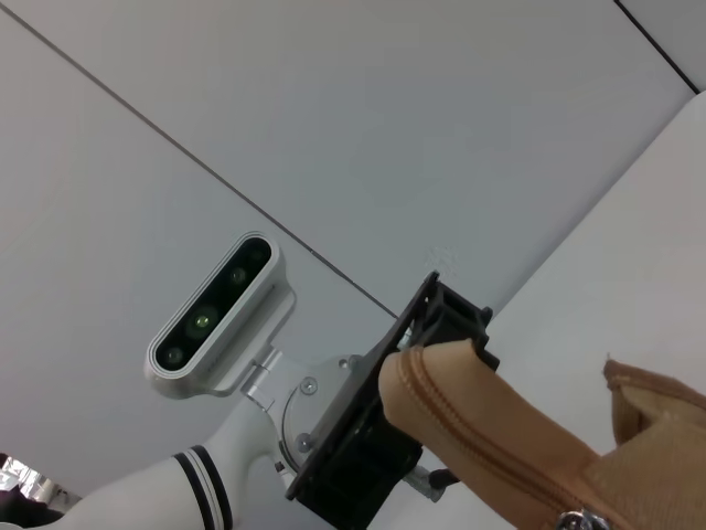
Prompt: Identify whichever of the spot at (257, 383) and the spot at (503, 139) lies farther from the camera.
Response: spot at (503, 139)

Prompt: Depth to the spot at (426, 93), please. (in inches) Just the number.
Response: 27.5

Prompt: Is the spot at (142, 69) located more distant from the camera compared to the spot at (660, 106)? Write 1 for yes and 0 for no.
Response: 0

Prompt: Less than 60 in from the camera: is that where the spot at (525, 163) is? Write 1 for yes and 0 for no.
Response: 1

Prompt: Estimate depth: the spot at (161, 224). (in inches) Just the number.
Response: 26.9

